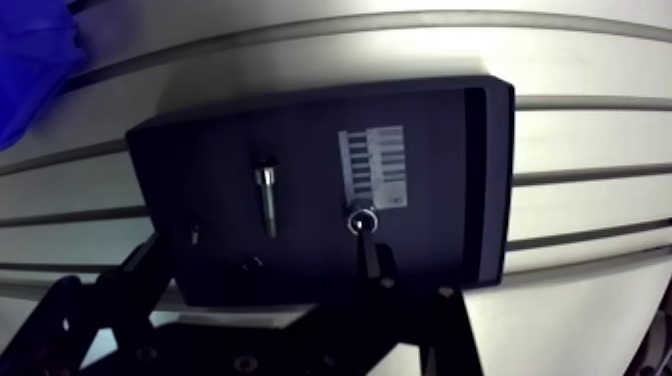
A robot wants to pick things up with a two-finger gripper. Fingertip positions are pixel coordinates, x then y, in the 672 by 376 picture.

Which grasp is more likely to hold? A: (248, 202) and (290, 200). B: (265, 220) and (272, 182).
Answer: A

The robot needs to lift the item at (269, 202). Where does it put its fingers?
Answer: [[232, 189], [307, 186]]

